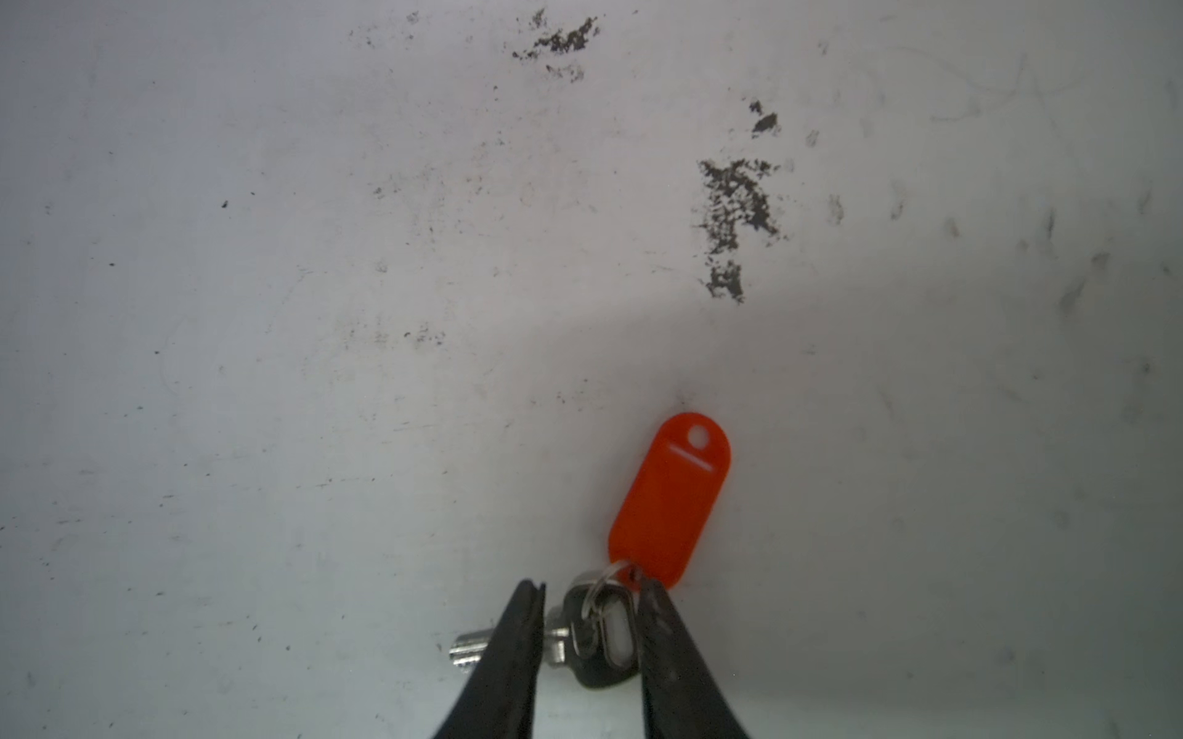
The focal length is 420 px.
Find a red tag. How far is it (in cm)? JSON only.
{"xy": [663, 514], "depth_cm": 11.6}
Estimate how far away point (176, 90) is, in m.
0.172
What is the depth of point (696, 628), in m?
0.112
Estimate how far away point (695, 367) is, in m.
0.126
